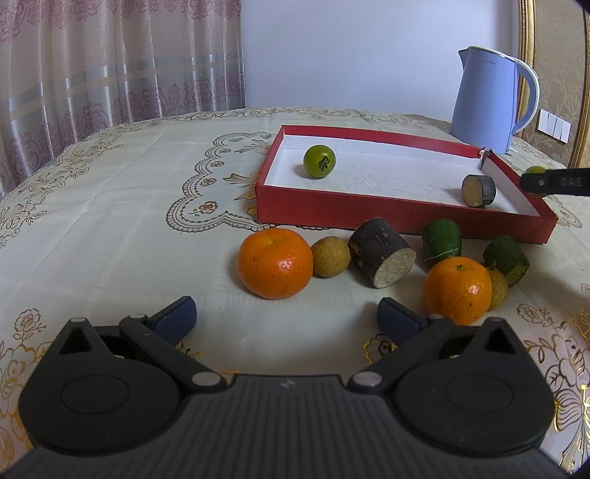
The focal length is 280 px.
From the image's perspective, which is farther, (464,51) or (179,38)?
(179,38)

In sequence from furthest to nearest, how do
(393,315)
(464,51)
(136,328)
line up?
(464,51), (393,315), (136,328)

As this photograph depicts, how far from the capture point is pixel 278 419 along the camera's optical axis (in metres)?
0.047

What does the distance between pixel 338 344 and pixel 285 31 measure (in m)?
1.287

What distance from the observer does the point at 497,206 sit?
26.0cm

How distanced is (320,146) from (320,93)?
100.4 centimetres

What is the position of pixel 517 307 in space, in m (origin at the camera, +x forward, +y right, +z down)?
(0.140, 0.164, 0.053)

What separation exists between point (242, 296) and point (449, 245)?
143mm

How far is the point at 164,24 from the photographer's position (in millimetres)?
690

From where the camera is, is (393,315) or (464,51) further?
(464,51)

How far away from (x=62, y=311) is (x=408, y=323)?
0.211 m

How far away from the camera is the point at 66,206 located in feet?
0.835

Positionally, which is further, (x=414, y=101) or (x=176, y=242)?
(x=414, y=101)

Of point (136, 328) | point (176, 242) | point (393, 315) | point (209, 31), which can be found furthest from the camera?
point (209, 31)

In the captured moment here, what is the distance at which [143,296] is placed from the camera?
15.8cm

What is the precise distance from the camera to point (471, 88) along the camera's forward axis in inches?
16.85

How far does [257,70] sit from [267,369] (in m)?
1.337

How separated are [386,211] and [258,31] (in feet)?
4.127

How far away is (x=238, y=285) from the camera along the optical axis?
0.170 meters

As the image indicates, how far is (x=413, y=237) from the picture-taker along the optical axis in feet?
0.683

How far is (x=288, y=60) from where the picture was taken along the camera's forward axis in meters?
1.072

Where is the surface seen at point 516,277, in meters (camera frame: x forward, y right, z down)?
(0.150, 0.171, 0.033)

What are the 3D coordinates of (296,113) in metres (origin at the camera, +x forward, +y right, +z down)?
(0.550, 0.019, -0.258)
